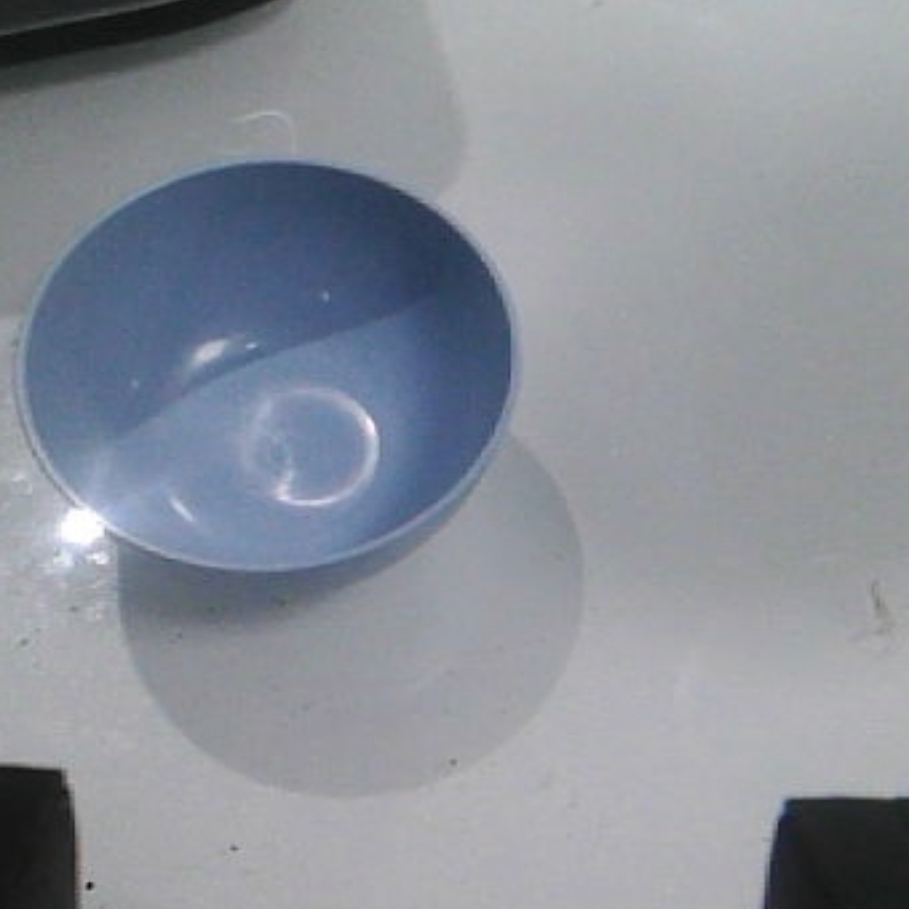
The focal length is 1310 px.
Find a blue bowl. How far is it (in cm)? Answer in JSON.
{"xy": [268, 359], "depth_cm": 41.2}
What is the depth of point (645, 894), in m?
0.346
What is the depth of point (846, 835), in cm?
10.1
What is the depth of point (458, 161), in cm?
45.7
